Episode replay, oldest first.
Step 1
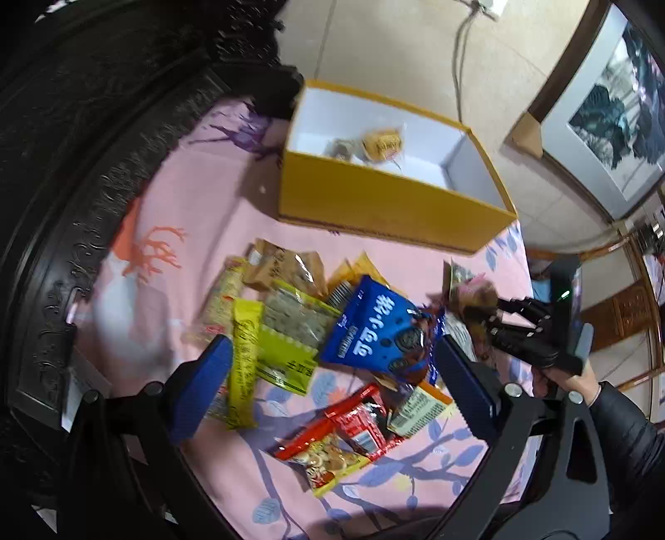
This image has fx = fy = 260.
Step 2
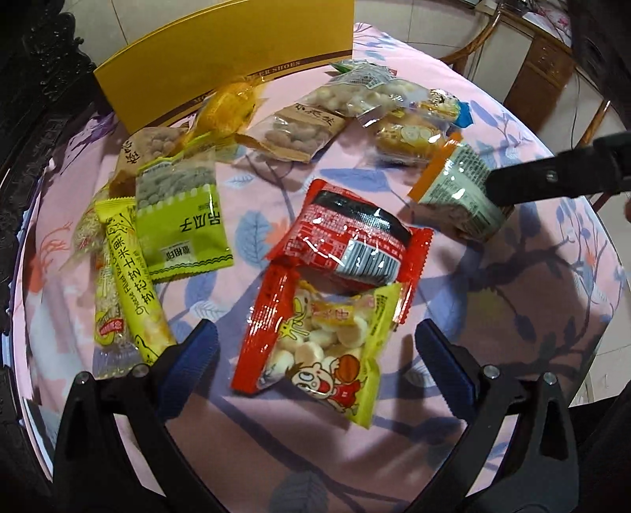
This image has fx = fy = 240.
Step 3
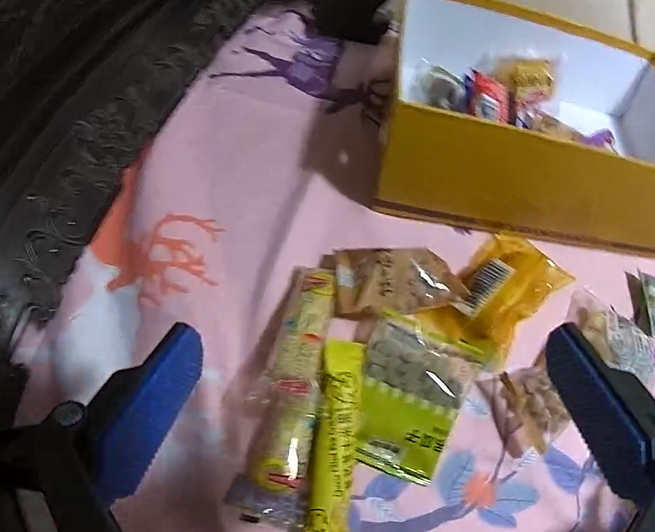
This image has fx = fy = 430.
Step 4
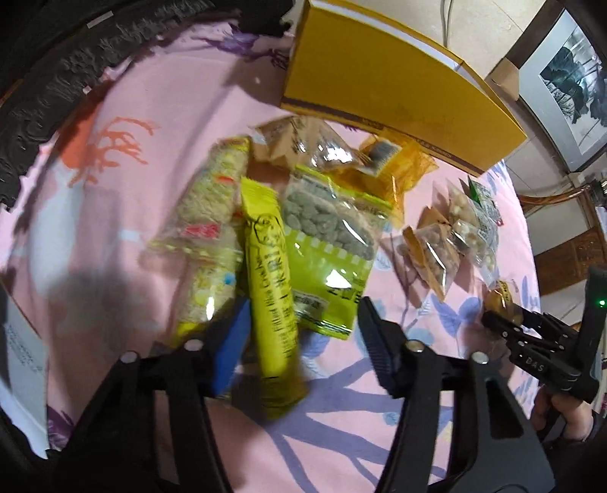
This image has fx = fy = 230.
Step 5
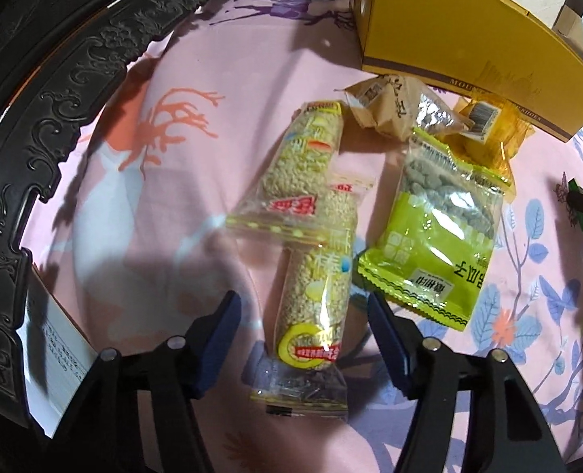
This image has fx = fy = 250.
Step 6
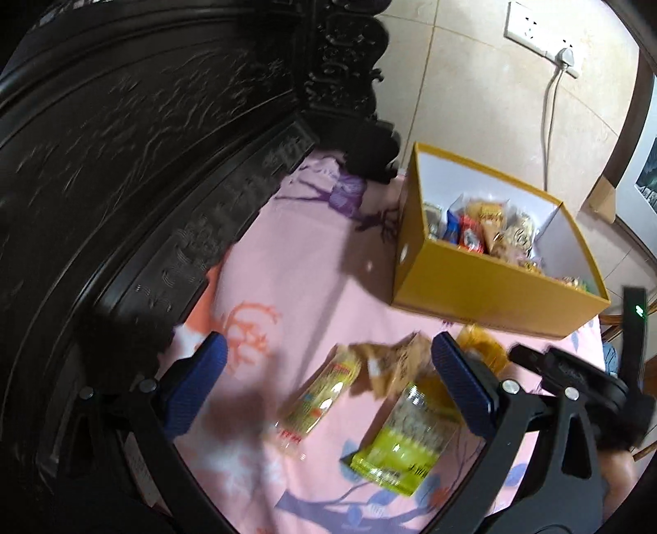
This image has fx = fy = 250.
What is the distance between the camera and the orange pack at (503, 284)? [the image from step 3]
Its depth is about 0.293m.

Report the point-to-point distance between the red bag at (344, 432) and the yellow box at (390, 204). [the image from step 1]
0.262m or so.

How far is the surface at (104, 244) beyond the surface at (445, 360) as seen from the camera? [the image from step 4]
It's 0.052m farther away.

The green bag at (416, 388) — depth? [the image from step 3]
It's 0.271m away.

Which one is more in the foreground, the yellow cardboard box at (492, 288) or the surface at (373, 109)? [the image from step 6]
The yellow cardboard box at (492, 288) sits closer.

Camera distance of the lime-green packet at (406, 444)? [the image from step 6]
Roughly 0.183m.

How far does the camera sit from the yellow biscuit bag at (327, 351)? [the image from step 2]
About 0.099m.

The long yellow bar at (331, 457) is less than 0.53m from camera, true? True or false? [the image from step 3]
True

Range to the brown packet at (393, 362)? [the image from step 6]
The depth is 0.219m.

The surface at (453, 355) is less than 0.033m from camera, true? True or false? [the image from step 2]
False

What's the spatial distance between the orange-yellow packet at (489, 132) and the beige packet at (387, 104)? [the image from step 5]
They're about 0.082m apart.

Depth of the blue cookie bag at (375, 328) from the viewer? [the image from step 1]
Close to 0.236m.

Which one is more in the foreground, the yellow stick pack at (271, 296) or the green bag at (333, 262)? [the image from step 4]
It's the yellow stick pack.

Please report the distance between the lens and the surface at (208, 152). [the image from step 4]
It's roughly 0.174m from the lens.

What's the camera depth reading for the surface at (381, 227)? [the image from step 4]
That's 0.169m.

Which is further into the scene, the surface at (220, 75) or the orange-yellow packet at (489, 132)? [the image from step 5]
The surface at (220, 75) lies farther out.

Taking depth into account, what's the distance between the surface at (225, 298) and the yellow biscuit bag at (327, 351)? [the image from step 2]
About 0.072m.

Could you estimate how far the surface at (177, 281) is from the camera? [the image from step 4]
0.132m.

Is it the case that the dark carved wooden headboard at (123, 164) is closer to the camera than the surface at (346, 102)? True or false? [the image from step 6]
True

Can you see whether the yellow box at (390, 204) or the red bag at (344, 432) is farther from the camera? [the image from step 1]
Farther: the yellow box

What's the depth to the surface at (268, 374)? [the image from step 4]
The depth is 0.105m.

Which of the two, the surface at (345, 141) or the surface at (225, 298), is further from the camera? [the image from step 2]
The more distant is the surface at (345, 141).

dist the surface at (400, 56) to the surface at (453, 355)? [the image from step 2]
About 0.440m.

